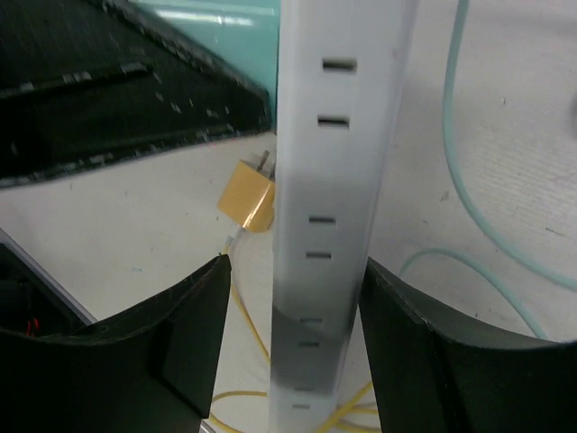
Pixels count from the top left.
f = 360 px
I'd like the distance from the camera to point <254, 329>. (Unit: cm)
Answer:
About 29.4 cm.
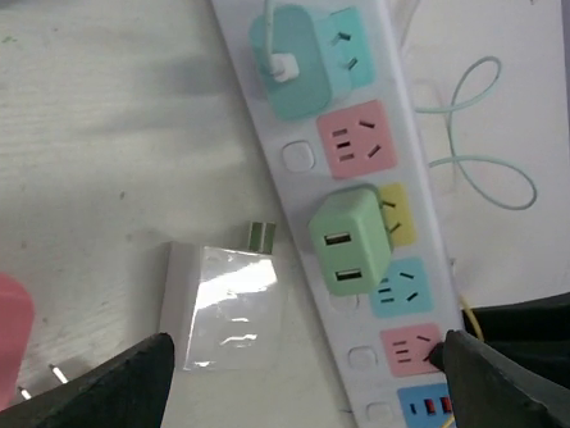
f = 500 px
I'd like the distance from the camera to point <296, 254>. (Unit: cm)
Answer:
About 29.5 cm.
